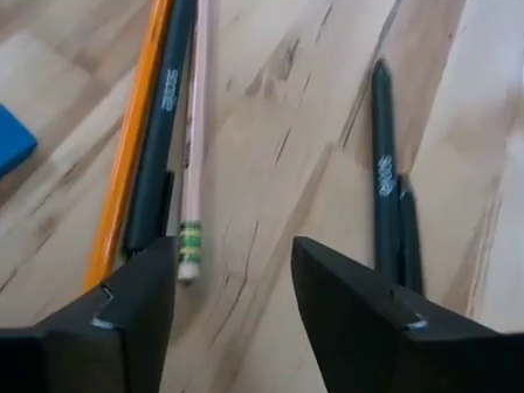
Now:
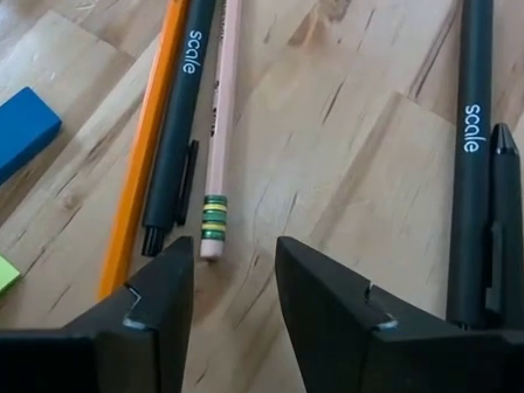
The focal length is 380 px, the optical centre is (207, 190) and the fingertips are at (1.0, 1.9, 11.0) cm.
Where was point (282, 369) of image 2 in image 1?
[251, 383]
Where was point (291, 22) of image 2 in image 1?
[247, 76]
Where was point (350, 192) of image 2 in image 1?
[300, 221]
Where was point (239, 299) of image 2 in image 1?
[212, 319]
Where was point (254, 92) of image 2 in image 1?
[219, 132]
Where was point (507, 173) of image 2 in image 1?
[410, 211]
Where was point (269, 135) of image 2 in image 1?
[234, 170]
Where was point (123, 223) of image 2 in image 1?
[105, 245]
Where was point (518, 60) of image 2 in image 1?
[408, 127]
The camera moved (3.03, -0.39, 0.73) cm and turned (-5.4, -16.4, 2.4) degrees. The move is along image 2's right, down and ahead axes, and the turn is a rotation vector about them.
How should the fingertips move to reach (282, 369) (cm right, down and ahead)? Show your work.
Same point in image 1: (251, 383)
Lens distortion: small
Corrected for the turn = (251, 383) rotated by (5.4, 16.4, -2.4) degrees = (372, 349)
Disparity in x = 372 - 282 = 90 px
Pixels from centre = 372 - 207 = 165 px
Depth = (focal length × move right - pixels from centre × move ahead) / disparity = (380 × 3.03 - 165 × 0.73) / 90 = (1151.4 - 120.45) / 90 = 1030.95 / 90 = 11.5 cm
Right of the camera = (x - centre x) × depth / focal length = (282 - 207) × 11.5 / 380 = 2.3 cm
Down from the camera = (y - centre y) × depth / focal length = (369 - 190) × 11.5 / 380 = 5.4 cm
Offset = (right, down, depth) - fingertips = (2.3, 5.4, 11.5) - (1.0, 1.9, 11.0) = (1.3, 3.5, 0.5) cm
Between the fingers? no
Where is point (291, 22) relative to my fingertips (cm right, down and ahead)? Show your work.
Same point in image 1: (247, 76)
Lens distortion: small
Corrected for the turn = (247, 76) rotated by (5.4, 16.4, -2.4) degrees = (361, 21)
Disparity in x = 361 - 291 = 70 px
Pixels from centre = 361 - 207 = 154 px
Depth = (focal length × move right - pixels from centre × move ahead) / disparity = (380 × 3.03 - 154 × 0.73) / 70 = (1151.4 - 112.42) / 70 = 1038.98 / 70 = 14.8 cm
Right of the camera = (x - centre x) × depth / focal length = (291 - 207) × 14.8 / 380 = 3.3 cm
Down from the camera = (y - centre y) × depth / focal length = (22 - 190) × 14.8 / 380 = -6.5 cm
Offset = (right, down, depth) - fingertips = (3.3, -6.5, 14.8) - (1.0, 1.9, 11.0) = (2.3, -8.4, 3.8) cm
Between the fingers? no
